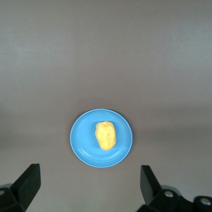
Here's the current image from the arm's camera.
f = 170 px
<question>Is the potato near (105, 135) to the gripper's left or to its right?</question>
<answer>Right.</answer>
<question>Is the plate near (84, 143) to the gripper's left or to its right?</question>
<answer>Left.</answer>
<question>With 20 inches more along my pointing direction, would I still be short of the potato near (105, 135)? (Y/N)</question>
<answer>N.</answer>
